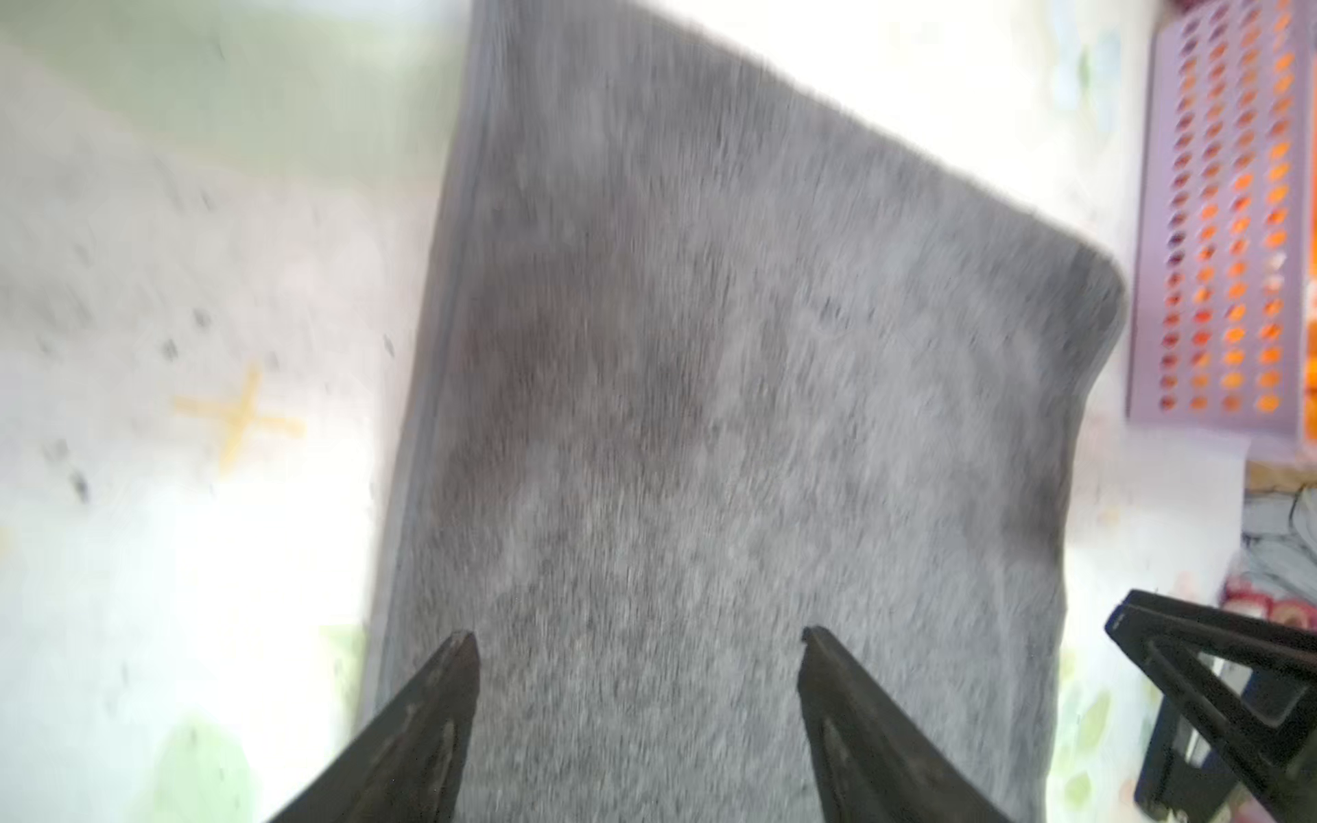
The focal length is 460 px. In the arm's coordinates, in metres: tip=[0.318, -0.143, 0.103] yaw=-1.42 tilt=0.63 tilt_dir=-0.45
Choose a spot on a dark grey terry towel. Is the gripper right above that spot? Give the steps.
Dark grey terry towel: pixel (761, 352)
Spot straight below the gripper: (546, 549)
Offset right in the picture ≈ 0.091 m
Offset up in the picture ≈ 0.073 m
Picture right, in the arm's axes = (cos(yaw), sin(yaw)) = (cos(-1.42), sin(-1.42)) = (0.150, -0.989)
Picture up, in the arm's axes = (-sin(yaw), cos(yaw)) = (0.989, 0.150)
Move = offset right · picture right + offset up · picture up = 0.091 · (0.150, -0.989) + 0.073 · (0.989, 0.150) = (0.086, -0.079) m
New position = tip + move = (0.318, -0.143) + (0.086, -0.079) = (0.404, -0.222) m
Length of the move = √(0.086² + (-0.079)²) = 0.117 m
Lined up (within 0.02 m)? 0.117 ≥ 0.02, so no
